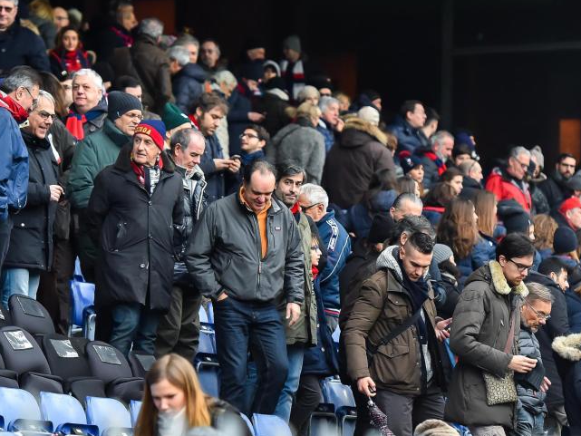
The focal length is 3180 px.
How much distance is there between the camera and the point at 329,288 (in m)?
19.9

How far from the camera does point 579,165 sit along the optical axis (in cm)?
3607

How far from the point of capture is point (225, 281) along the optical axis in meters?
17.4

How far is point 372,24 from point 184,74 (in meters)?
11.2

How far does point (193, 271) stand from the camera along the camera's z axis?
1725 centimetres

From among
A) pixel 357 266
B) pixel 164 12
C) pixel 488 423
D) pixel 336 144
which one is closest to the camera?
pixel 488 423

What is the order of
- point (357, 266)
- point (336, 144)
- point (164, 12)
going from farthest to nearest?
point (164, 12) → point (336, 144) → point (357, 266)

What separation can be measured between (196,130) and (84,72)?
2207 mm

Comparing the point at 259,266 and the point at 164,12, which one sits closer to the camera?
the point at 259,266

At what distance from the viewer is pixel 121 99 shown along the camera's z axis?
1955cm

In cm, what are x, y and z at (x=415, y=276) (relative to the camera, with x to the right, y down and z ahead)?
(67, 32, 1714)

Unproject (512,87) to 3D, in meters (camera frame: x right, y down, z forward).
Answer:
(2.60, -1.53, 37.35)

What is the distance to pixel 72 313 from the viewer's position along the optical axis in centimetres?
1973

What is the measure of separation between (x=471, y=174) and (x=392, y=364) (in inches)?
389

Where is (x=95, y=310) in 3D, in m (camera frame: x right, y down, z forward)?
(-1.10, 0.52, 18.04)

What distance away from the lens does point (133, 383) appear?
16.8 metres

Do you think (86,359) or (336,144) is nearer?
(86,359)

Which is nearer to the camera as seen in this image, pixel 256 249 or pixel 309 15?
pixel 256 249

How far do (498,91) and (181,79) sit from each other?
1090 centimetres

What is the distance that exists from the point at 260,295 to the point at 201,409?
6.65 m

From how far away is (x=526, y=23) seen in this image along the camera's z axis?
37.4 m

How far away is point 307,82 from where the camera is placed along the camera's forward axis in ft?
107

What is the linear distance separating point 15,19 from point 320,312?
6.26m
